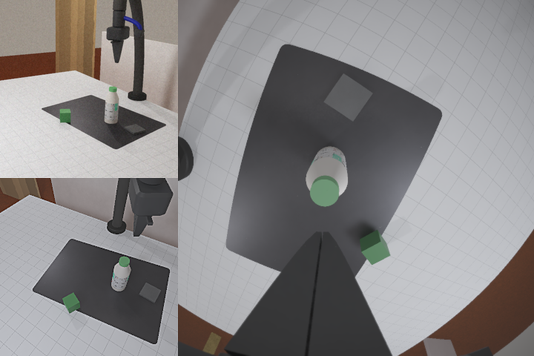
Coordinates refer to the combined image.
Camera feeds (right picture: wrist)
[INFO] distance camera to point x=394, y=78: 31 centimeters
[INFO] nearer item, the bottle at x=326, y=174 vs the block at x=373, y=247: the bottle
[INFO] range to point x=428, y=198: 38 centimeters
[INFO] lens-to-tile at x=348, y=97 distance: 30 centimeters
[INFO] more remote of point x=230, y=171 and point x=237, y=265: point x=237, y=265
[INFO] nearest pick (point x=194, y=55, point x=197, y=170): point x=197, y=170
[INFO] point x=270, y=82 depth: 29 centimeters
